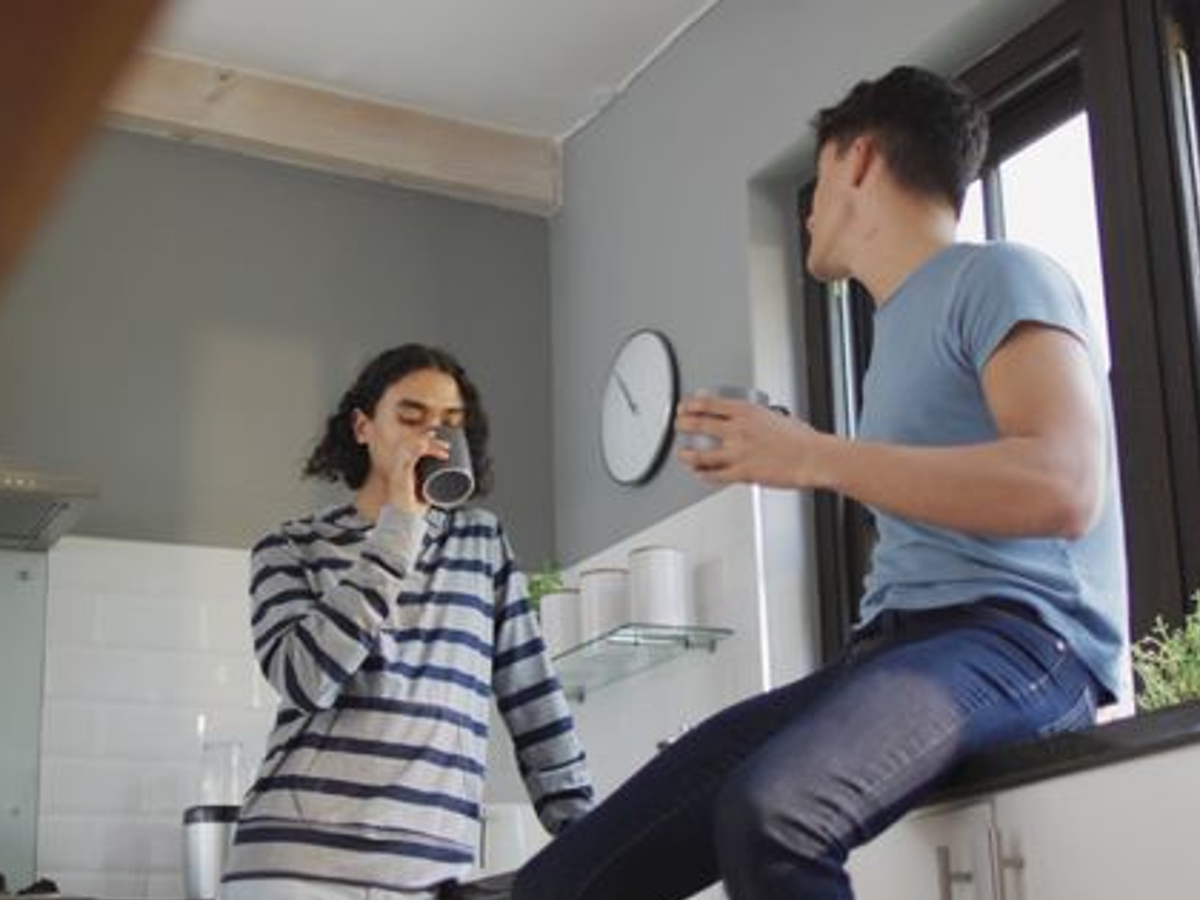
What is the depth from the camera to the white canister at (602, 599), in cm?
434.4
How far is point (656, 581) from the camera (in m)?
4.21
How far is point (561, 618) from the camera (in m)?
4.48
